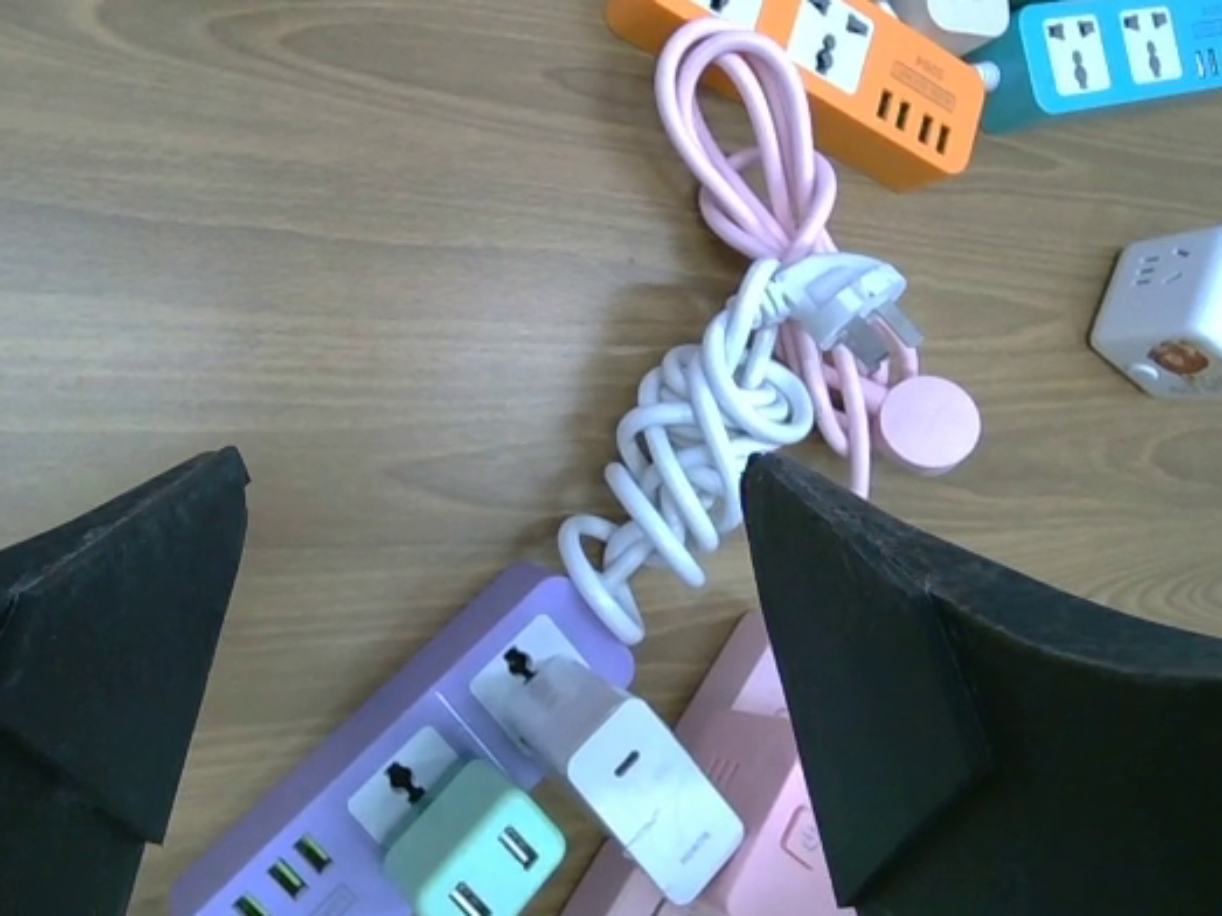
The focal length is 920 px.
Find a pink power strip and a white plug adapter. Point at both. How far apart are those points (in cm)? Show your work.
Pink power strip: pixel (734, 730), depth ≈ 30.4 cm
White plug adapter: pixel (1185, 309), depth ≈ 38.9 cm
Difference in the image plane ≈ 25.9 cm
Depth difference = 38.9 - 30.4 = 8.5 cm
Total distance = √(difference in the image plane² + depth difference²) = √(25.9² + 8.5²) = 27.3 cm
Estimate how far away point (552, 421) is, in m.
0.335
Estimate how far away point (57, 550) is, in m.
0.099
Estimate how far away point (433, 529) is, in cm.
31.7
